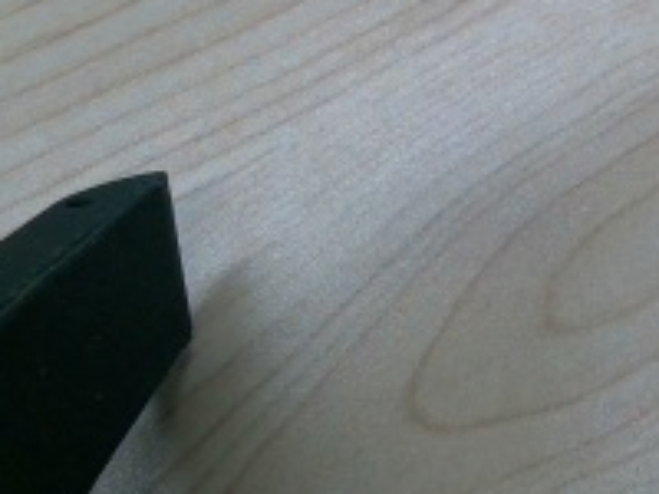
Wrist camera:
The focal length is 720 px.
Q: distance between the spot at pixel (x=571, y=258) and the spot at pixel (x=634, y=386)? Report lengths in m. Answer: 0.019
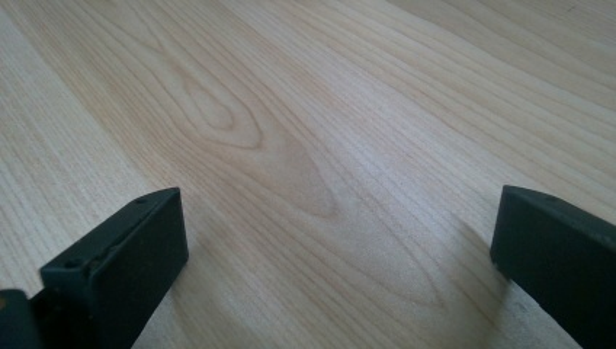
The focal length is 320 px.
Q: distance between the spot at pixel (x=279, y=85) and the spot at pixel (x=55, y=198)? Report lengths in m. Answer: 0.088
